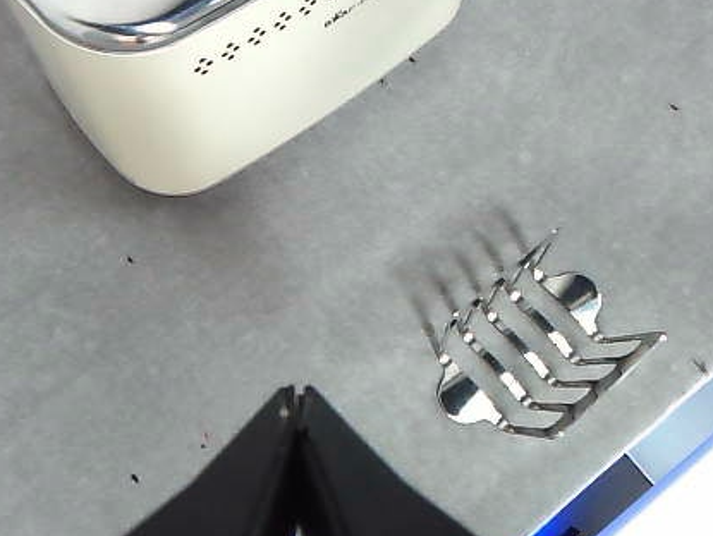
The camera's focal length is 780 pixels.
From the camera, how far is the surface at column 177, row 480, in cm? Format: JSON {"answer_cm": 41.6}
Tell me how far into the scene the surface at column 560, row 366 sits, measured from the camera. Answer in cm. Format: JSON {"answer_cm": 45.5}
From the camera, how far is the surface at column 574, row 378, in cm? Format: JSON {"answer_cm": 45.4}
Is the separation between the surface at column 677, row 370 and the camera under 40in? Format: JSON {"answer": true}
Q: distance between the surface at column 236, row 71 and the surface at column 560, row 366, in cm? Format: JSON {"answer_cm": 24.9}
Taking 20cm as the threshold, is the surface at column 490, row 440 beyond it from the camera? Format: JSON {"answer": true}
